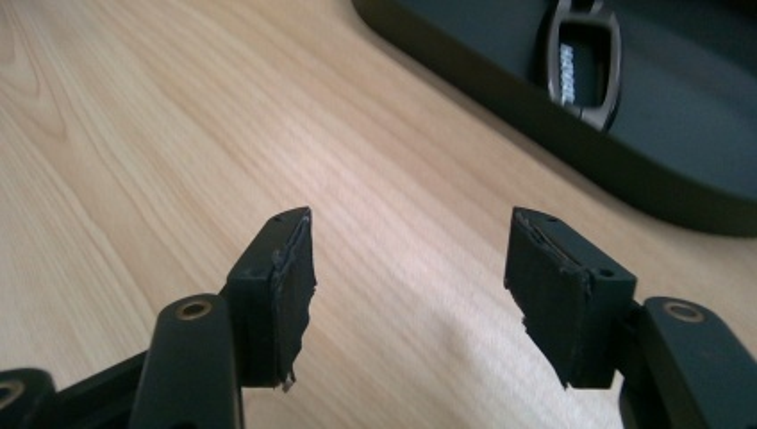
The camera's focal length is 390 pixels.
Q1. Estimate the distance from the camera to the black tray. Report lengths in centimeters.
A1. 18.3 cm.

